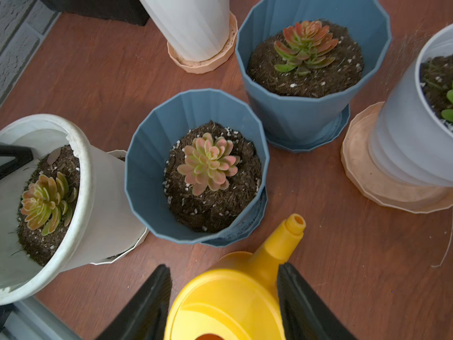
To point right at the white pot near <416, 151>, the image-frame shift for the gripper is up.
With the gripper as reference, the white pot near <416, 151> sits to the right.
